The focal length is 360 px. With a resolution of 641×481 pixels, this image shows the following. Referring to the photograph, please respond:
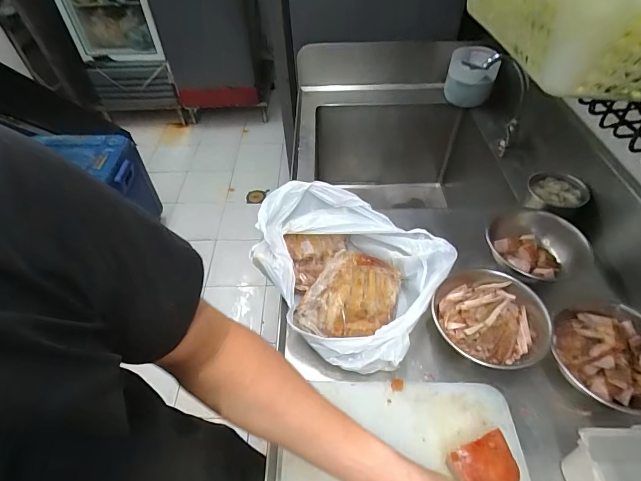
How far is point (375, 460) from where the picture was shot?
1.232 ft

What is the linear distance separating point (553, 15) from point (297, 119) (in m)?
1.076

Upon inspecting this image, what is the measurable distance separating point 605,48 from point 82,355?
413 mm

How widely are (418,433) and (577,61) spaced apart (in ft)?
1.649

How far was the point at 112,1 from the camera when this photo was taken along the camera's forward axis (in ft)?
7.115

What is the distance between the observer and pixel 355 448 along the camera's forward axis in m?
0.378

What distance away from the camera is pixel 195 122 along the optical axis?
269.1cm

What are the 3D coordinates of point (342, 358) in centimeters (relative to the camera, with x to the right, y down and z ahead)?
(3.6, 19.2, 58.6)

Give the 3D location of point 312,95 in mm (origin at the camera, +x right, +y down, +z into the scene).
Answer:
(-28, -518, 1277)

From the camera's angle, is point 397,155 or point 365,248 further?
point 397,155

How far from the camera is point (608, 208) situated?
74.5cm

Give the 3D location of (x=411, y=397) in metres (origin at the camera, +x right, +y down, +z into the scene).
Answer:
(0.143, 0.247, 0.565)

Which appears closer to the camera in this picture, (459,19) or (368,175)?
(459,19)

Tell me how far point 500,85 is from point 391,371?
90.9 cm

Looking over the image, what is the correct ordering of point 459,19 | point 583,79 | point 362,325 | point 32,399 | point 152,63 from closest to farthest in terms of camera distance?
point 32,399, point 583,79, point 362,325, point 459,19, point 152,63

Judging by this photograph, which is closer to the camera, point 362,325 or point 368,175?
point 362,325

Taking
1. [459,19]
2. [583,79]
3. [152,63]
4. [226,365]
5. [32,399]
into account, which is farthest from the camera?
[152,63]

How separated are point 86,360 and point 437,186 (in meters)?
1.422

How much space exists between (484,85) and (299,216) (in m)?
0.789

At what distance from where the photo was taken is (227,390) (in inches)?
15.06

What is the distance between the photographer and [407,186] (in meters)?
1.472

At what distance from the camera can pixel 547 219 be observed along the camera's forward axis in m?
0.733

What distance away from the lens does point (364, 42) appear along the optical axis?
1139mm
